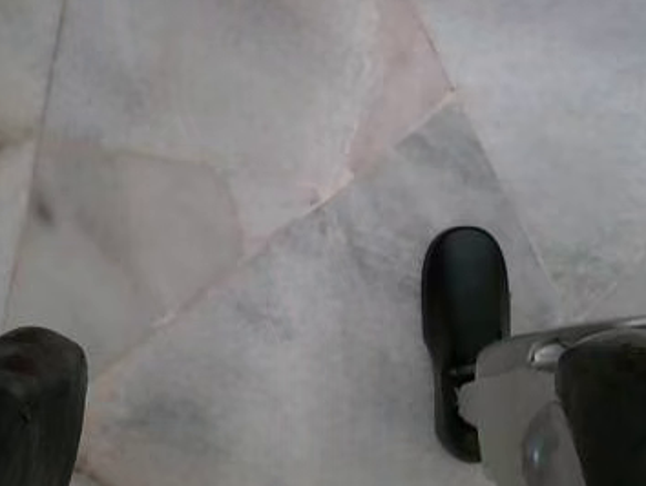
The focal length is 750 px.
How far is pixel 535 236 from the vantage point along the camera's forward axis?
2.036 feet

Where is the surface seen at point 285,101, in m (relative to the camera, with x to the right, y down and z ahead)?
(-0.033, -0.118, 0.630)

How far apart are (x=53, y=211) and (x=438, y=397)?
1.205 ft

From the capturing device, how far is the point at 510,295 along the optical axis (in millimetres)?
616

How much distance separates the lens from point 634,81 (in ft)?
2.051

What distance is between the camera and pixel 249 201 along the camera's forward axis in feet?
2.076

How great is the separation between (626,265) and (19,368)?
608 millimetres

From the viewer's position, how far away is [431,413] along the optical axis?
620mm

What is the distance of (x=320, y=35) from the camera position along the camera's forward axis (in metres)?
0.628

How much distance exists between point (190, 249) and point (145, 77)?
0.151 metres

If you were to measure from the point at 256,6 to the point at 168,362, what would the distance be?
31.1 centimetres

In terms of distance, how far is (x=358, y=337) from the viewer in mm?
624

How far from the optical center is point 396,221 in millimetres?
626

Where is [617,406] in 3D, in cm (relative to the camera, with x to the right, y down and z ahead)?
(3.5, 1.9, 8.8)

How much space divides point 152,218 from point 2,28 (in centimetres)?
21.0

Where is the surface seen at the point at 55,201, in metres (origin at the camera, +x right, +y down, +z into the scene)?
(-0.236, -0.036, 0.636)

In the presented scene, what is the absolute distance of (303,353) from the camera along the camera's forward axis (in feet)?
2.056

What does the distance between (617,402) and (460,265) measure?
512mm
